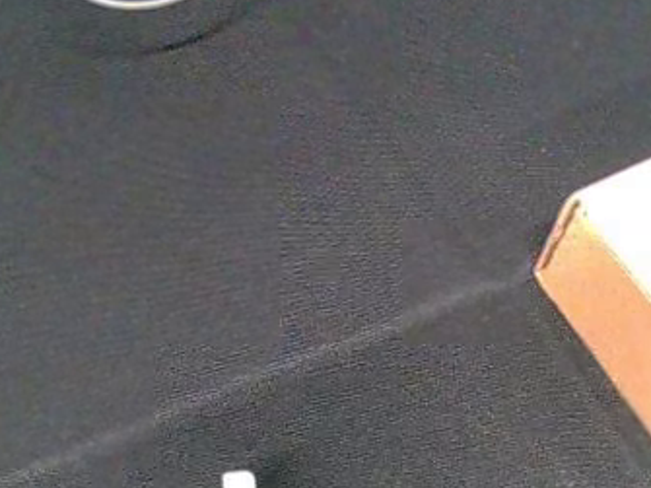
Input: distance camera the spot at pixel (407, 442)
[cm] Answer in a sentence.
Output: In this image, the depth of the spot at pixel (407, 442) is roughly 21.1 cm.
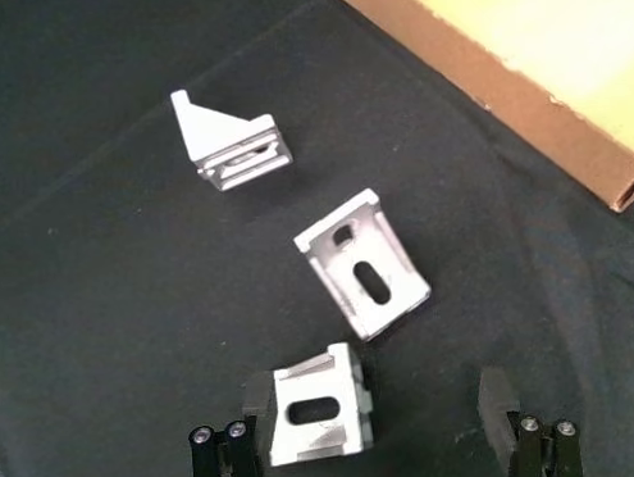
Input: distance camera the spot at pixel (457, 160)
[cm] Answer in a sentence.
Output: In this image, the depth of the spot at pixel (457, 160) is roughly 23.6 cm.
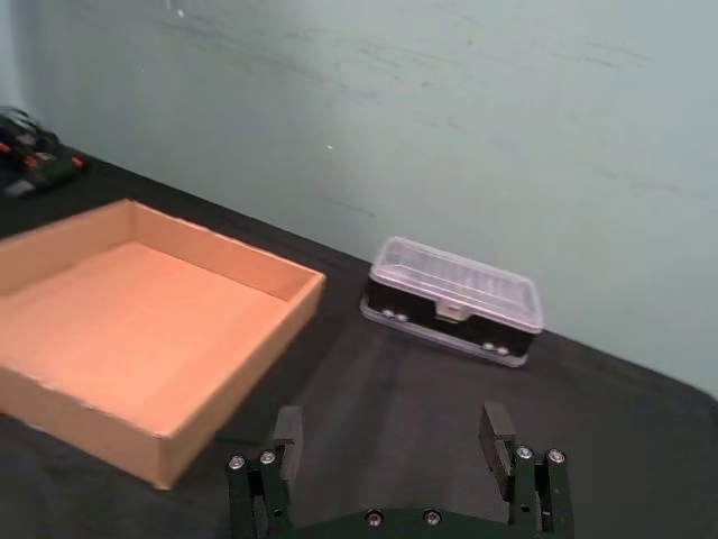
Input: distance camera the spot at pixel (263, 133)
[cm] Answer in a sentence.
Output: In this image, the depth of the spot at pixel (263, 133) is roughly 79.4 cm.
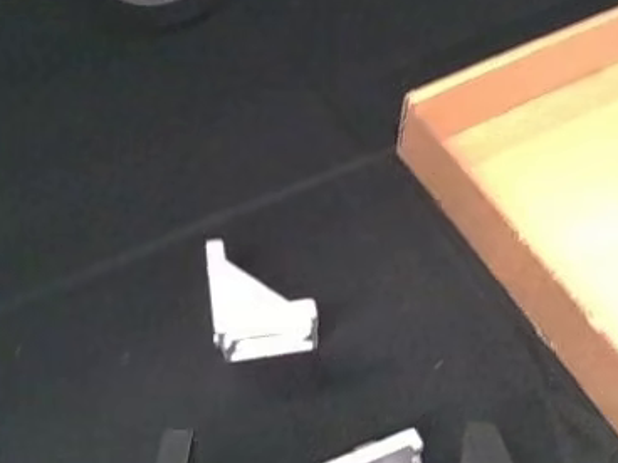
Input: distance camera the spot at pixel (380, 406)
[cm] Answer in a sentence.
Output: In this image, the depth of the spot at pixel (380, 406) is roughly 27.0 cm.
